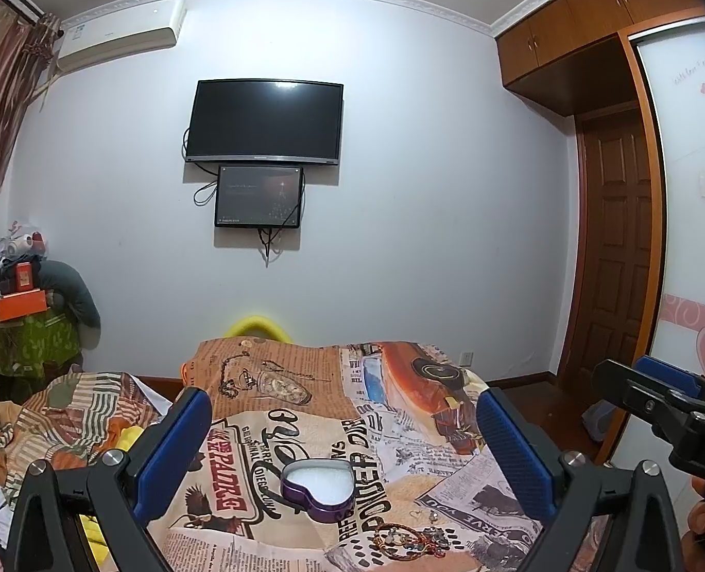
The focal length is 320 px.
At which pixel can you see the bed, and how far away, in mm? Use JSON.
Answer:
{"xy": [292, 561], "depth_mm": 231}

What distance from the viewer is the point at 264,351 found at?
0.85 meters

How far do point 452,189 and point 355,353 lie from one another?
3.790ft

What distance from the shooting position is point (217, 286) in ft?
4.74

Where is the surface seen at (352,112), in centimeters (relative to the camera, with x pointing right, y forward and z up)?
(0.5, 146.4, 89.6)

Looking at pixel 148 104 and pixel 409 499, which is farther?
pixel 148 104

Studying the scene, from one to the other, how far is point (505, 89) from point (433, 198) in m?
1.03

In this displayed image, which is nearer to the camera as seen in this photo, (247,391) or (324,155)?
(247,391)

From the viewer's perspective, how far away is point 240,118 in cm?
127.7

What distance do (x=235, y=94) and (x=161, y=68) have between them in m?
0.55

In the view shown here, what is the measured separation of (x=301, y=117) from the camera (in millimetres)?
1344

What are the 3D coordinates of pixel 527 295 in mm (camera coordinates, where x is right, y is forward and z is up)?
(1167, 1890, -52)

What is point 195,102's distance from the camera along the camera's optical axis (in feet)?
3.96

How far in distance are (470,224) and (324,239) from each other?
2.762 ft

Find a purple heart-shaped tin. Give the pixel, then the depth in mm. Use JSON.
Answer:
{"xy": [319, 489], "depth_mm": 348}

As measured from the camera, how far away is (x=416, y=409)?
2.409 ft

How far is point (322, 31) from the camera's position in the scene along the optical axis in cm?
134.4

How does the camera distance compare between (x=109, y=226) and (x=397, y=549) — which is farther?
(x=109, y=226)

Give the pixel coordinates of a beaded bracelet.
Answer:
(408, 538)

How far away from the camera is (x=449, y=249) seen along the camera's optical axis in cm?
169.8
